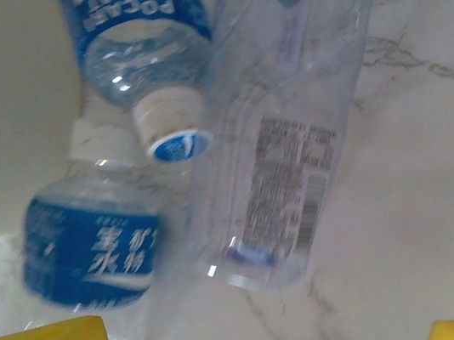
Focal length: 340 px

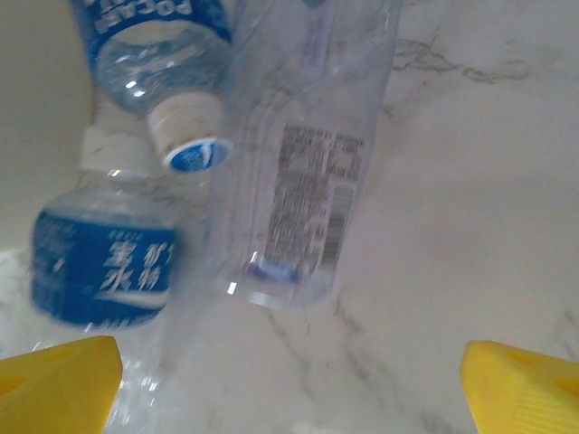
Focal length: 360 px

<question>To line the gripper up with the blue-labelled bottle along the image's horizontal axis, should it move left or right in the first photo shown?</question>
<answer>left</answer>
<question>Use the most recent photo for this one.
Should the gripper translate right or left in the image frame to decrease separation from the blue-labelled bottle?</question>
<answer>left</answer>
